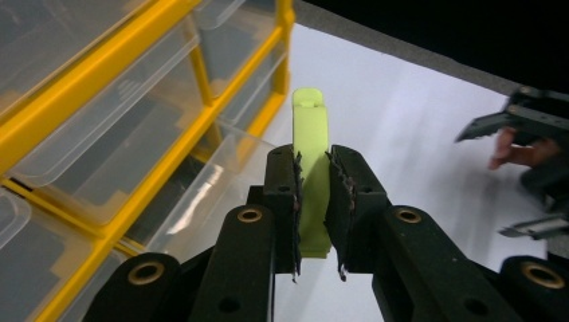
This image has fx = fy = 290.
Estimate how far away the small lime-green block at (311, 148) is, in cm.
10.0
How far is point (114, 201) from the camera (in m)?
0.182
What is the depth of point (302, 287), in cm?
28.2
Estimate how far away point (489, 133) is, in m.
0.257
